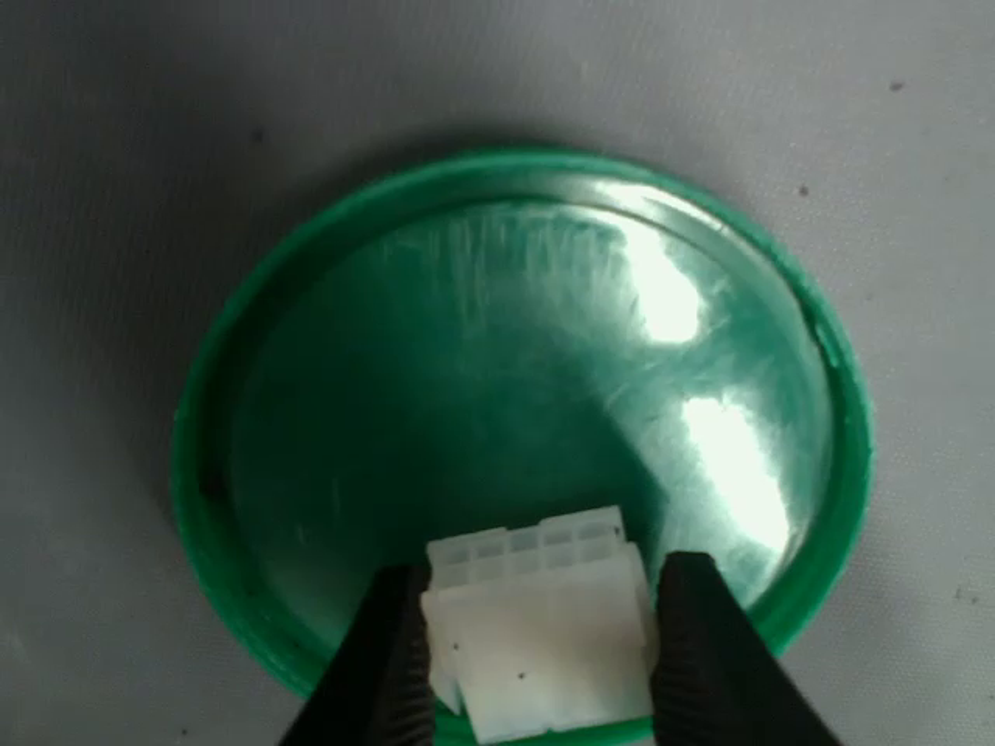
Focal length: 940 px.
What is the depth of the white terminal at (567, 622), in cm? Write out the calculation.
Real span ≈ 2.7 cm
Edge pixels: (430, 644), (651, 610)
Apparent span = sqrt((651 - 430)^2 + (644 - 610)^2) = 224 px
Depth = focal length * real span / apparent span = 940 * 2.7 / 224 = 11.3 cm
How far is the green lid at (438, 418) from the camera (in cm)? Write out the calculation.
Real span ≈ 8.6 cm
Edge pixels: (173, 442), (862, 381)
Apparent span = sqrt((862 - 173)^2 + (442 - 381)^2) = 692 px
Depth = focal length * real span / apparent span = 940 * 8.6 / 692 = 11.7 cm
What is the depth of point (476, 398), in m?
0.117
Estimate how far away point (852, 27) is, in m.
0.103
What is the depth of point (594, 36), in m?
0.103
